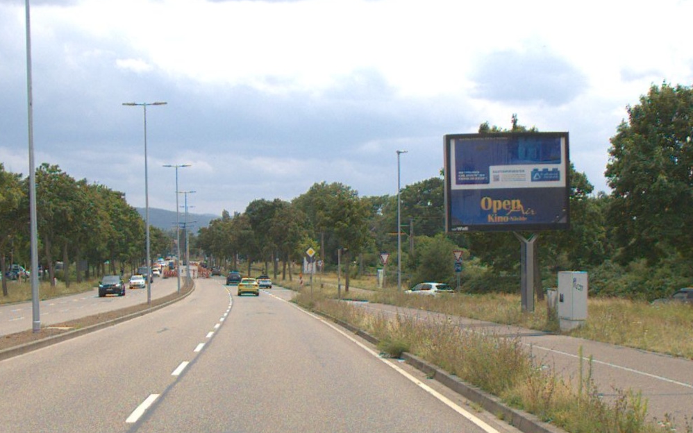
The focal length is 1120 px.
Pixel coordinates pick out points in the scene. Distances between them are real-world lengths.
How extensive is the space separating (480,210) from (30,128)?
45.4 ft

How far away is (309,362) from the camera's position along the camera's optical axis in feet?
65.2

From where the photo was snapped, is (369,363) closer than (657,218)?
Yes

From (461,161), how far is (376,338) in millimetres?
8643

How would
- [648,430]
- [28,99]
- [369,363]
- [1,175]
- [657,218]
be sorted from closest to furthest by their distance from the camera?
[648,430] < [369,363] < [28,99] < [657,218] < [1,175]

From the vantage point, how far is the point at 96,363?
18.8 m

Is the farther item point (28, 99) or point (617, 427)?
point (28, 99)

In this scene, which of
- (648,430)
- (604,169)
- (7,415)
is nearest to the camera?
(648,430)

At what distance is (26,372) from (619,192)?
51.2 meters

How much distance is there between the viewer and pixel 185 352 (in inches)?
861

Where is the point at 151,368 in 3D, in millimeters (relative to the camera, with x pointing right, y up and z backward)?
(-3199, -2371, -18177)

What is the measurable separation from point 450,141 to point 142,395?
69.9 feet

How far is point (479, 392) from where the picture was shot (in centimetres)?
1444

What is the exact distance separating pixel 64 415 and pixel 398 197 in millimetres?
55170

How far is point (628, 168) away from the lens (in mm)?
62008

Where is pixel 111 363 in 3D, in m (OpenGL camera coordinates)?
(-4.01, -2.40, -18.87)

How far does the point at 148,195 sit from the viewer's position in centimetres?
5930

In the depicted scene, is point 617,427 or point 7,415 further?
point 7,415

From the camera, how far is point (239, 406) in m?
13.0

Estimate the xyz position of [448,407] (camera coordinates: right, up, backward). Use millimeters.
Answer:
(1193, -2145, -13177)

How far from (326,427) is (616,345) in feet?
35.8

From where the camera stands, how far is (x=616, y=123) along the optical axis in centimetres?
6512

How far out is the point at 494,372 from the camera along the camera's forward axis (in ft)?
46.5
